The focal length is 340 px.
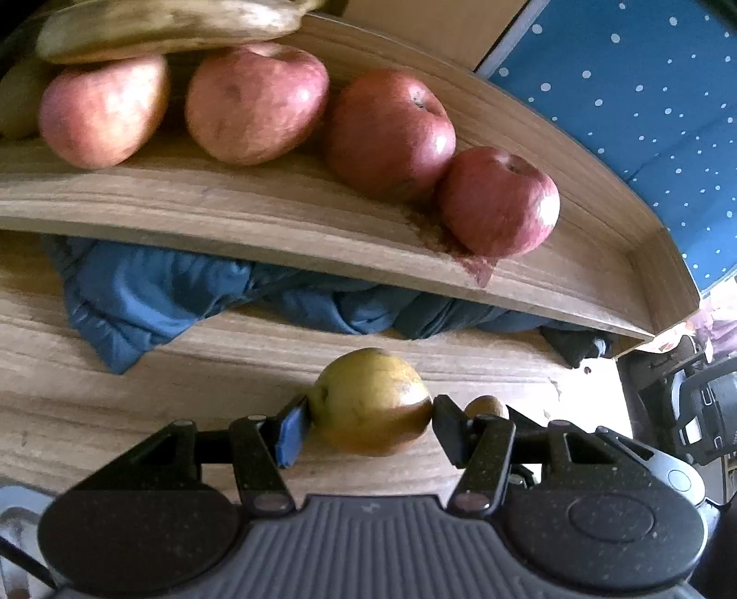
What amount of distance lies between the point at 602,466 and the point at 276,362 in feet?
0.527

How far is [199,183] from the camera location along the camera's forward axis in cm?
13.0

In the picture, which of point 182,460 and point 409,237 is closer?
point 182,460

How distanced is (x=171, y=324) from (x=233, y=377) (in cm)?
4.3

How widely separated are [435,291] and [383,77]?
111 mm

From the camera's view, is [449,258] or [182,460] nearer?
[182,460]

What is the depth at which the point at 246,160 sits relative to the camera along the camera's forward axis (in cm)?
13.0

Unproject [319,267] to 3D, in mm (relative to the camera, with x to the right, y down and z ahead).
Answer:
(-23, -24, 150)

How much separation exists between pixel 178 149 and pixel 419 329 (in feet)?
0.574

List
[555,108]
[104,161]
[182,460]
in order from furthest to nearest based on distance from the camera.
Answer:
1. [555,108]
2. [104,161]
3. [182,460]

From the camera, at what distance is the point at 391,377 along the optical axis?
138mm

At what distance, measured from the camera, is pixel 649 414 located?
1258mm

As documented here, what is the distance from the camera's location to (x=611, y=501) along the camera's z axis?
4.9 centimetres

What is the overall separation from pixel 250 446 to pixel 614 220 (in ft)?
1.152

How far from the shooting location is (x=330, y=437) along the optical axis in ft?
0.453

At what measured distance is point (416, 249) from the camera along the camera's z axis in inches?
6.57

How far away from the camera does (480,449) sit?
84 millimetres

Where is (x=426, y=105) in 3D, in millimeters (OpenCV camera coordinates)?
(27, -105, 141)

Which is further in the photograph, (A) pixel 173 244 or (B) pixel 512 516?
(A) pixel 173 244

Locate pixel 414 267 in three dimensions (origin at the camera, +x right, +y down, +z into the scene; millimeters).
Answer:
(21, -25, 161)

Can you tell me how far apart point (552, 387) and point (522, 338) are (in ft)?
0.171

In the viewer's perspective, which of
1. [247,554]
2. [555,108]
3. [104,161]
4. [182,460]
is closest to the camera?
[247,554]

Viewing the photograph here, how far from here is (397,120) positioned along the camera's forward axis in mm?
130
